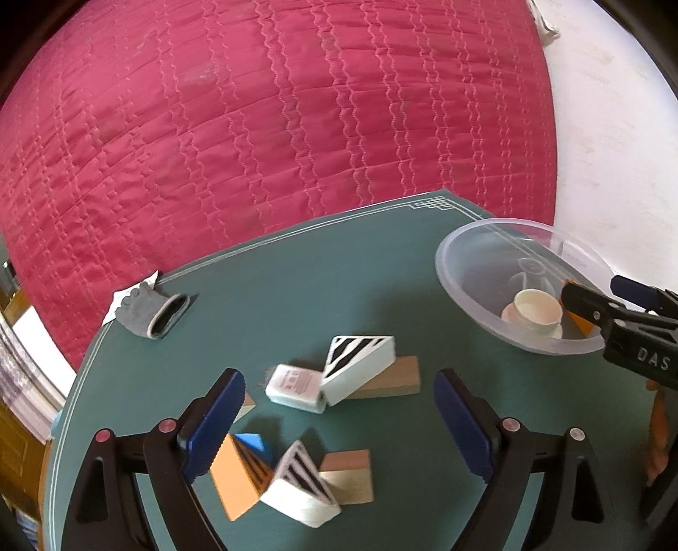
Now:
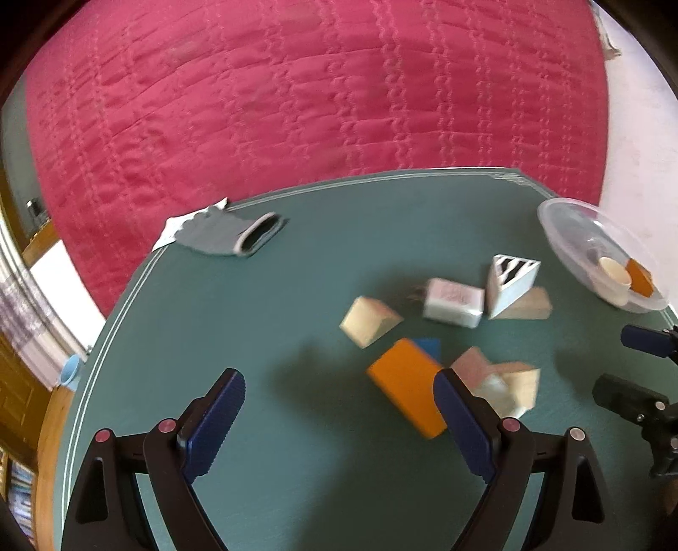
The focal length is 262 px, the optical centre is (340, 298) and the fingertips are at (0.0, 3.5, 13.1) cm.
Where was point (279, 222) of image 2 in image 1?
[187, 301]
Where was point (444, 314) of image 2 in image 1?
[287, 402]
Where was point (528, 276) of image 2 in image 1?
[375, 355]
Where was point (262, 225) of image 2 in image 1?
[170, 307]
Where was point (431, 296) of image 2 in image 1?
[269, 387]
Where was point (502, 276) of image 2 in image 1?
[331, 364]
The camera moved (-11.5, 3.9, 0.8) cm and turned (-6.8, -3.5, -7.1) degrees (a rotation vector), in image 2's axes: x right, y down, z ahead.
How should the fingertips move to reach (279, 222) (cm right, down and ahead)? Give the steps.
In image 1: (187, 301)
Lens distortion: too large to triangulate
Depth by eye ~ 33.8 cm
Right of the camera ~ -8.3 cm
Down from the camera ~ -10.2 cm
Offset = (right, down, depth) - fingertips = (-8.3, -10.2, 33.8) - (0.0, 3.5, 13.1) = (-8.3, -13.7, 20.7) cm
Between the fingers? no
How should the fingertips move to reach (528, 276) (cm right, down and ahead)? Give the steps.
In image 1: (375, 355)
Lens distortion: too large to triangulate
Depth by eye ~ 16.5 cm
Right of the camera ~ 14.6 cm
Down from the camera ~ -1.7 cm
Offset = (right, down, depth) - fingertips = (14.6, -1.7, 16.5) - (0.0, 3.5, 13.1) = (14.6, -5.2, 3.4) cm
Between the fingers? no
